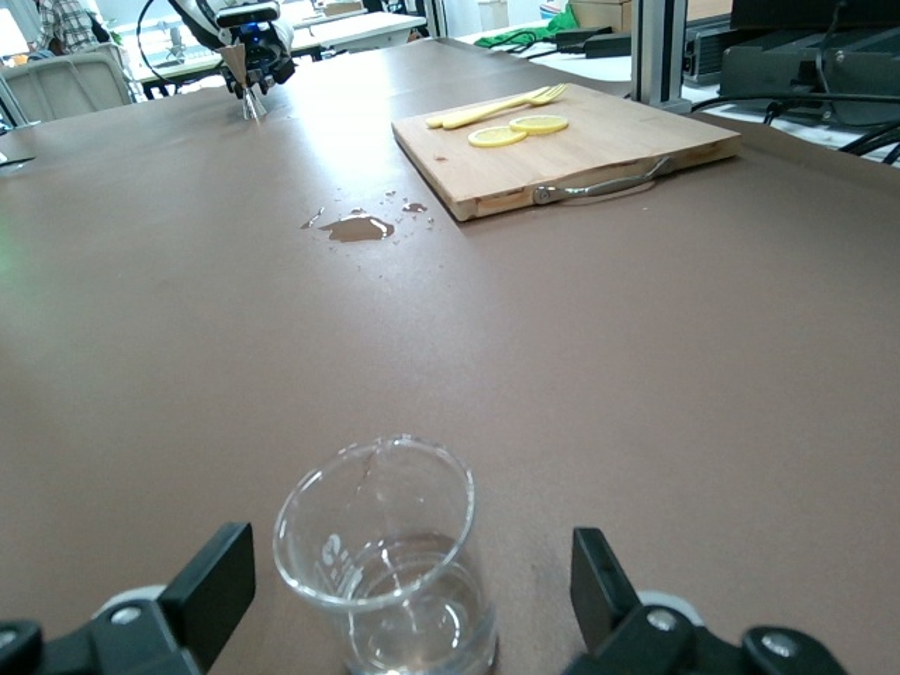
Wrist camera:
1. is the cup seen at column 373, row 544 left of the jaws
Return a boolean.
true
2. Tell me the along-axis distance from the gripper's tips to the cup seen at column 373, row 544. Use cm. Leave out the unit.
2.3
